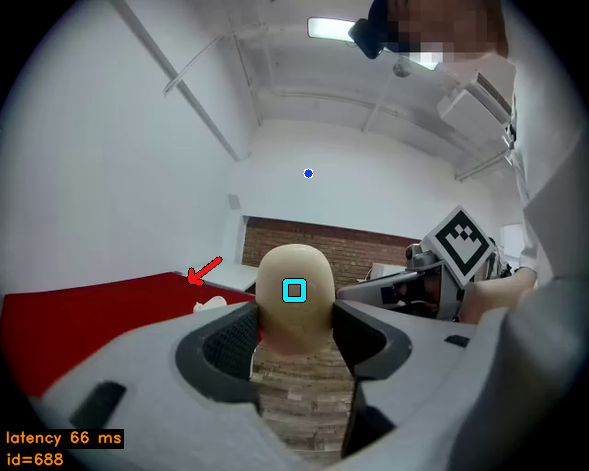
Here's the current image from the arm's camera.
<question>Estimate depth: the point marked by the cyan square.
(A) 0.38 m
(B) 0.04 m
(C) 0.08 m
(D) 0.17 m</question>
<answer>(C)</answer>
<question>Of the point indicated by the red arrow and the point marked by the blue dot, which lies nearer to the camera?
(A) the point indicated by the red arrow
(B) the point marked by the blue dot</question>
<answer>(A)</answer>
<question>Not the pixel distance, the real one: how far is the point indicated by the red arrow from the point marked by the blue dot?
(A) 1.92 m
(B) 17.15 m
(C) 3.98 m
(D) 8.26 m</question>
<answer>(A)</answer>
